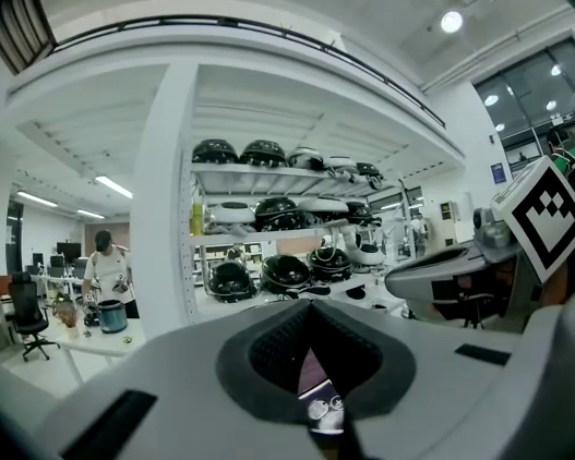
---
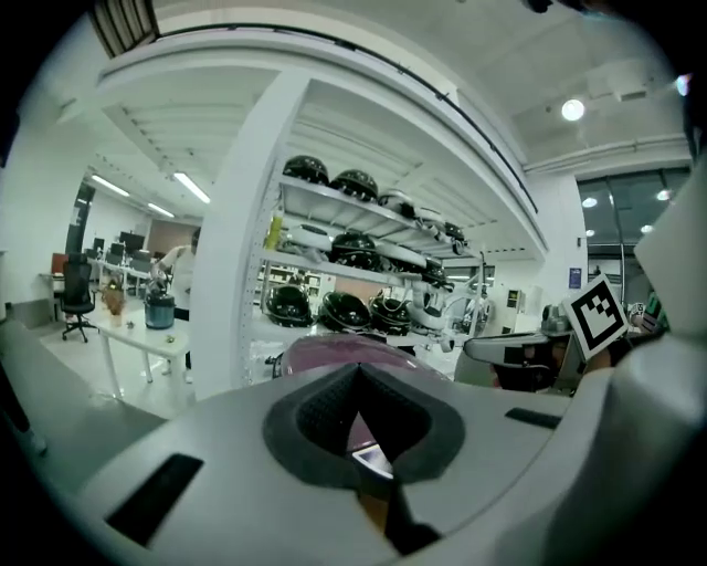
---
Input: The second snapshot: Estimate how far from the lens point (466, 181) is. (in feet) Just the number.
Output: 4.7
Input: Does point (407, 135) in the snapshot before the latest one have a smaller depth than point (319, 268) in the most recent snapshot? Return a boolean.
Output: False
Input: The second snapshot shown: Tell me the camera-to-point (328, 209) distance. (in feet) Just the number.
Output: 3.7
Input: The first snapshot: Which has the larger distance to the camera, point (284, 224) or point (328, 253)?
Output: point (328, 253)
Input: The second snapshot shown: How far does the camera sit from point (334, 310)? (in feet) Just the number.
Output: 3.6
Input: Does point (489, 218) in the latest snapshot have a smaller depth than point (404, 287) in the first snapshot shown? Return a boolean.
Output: False
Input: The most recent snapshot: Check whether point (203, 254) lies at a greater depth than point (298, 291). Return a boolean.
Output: False
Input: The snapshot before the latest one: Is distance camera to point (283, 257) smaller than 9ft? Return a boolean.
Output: True
